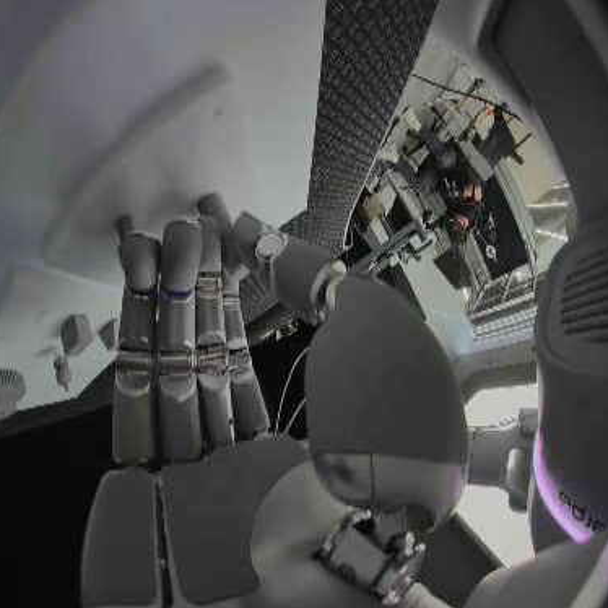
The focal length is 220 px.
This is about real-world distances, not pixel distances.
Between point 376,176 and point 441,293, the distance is 2563 millimeters.
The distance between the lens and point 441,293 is 2953 millimeters.
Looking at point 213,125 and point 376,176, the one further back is point 376,176.
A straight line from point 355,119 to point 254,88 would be 103 millimeters long.
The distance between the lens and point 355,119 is 151 millimeters.
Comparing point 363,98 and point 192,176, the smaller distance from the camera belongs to point 192,176.
